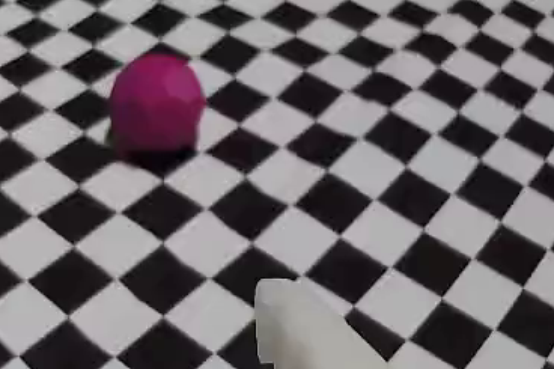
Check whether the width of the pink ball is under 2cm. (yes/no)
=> no
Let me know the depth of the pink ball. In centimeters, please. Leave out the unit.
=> 27.4
